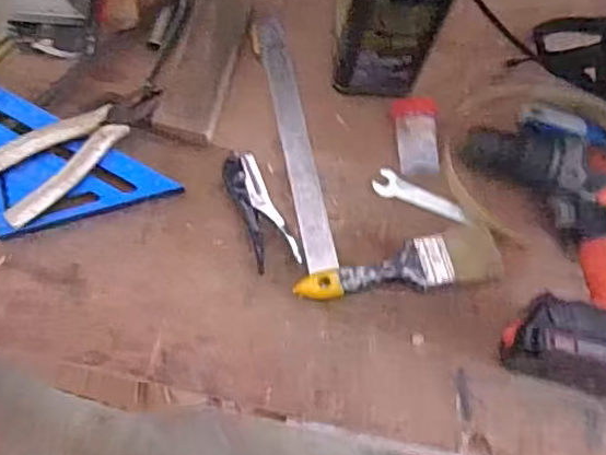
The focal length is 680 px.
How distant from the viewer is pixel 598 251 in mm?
644

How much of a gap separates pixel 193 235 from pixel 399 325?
0.685 ft

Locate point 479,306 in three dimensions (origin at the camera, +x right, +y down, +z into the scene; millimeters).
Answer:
(158, 67, 652)

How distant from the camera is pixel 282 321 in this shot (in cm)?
64.1

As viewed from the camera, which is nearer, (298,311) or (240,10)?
(298,311)

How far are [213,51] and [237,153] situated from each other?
118 millimetres

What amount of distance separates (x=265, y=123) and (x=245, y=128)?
0.90 inches

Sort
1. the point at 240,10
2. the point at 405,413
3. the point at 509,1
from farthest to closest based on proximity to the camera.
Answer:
the point at 509,1, the point at 240,10, the point at 405,413

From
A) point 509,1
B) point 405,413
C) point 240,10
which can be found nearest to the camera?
point 405,413

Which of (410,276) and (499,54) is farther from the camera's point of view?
(499,54)

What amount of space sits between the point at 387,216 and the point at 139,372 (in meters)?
0.276

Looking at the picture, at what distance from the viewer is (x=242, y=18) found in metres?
0.712

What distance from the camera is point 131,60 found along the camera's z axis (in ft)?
2.313

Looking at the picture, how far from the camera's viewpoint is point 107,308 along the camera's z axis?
633 millimetres

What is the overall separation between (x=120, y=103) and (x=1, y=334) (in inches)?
9.66

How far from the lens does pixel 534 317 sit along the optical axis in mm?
594

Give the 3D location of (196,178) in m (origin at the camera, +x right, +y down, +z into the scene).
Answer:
(-0.107, -0.050, 0.668)

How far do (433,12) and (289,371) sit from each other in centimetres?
34.0

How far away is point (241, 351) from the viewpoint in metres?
0.633

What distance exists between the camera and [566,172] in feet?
2.153

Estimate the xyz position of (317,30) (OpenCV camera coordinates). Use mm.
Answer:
(16, -222, 738)

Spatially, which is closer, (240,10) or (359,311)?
(359,311)

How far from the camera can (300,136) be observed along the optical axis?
2.290 feet
